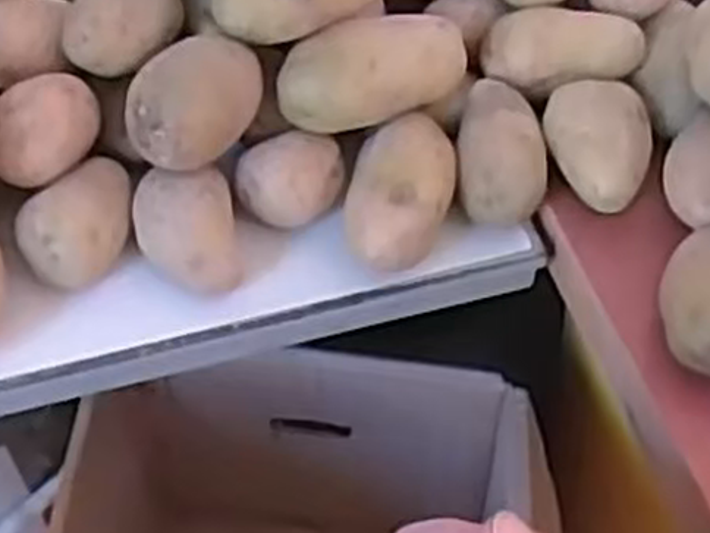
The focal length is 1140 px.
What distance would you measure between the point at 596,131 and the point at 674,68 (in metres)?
0.06

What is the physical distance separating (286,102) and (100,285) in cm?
13.1

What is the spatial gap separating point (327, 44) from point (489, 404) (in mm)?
268

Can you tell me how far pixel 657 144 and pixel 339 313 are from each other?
0.18m

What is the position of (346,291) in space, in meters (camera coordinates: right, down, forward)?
(-0.004, 0.012, 0.563)

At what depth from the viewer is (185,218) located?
0.54 meters

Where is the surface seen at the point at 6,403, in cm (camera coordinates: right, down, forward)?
(-16.9, 6.6, 54.4)

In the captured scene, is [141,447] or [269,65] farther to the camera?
[141,447]

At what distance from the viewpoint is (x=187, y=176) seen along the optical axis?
1.793 ft

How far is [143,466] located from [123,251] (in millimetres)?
290

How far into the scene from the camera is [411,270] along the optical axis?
56.6cm

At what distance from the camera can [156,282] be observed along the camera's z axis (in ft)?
1.88

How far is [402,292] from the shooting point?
56.9cm

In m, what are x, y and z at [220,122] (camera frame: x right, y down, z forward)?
(-0.065, -0.069, 0.543)

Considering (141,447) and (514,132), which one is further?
(141,447)

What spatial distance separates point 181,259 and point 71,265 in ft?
0.18

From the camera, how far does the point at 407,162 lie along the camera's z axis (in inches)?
21.69

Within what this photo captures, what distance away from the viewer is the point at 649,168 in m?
0.57

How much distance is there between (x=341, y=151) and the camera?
0.58m

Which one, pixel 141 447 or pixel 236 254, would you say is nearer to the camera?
pixel 236 254

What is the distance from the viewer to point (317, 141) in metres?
0.57
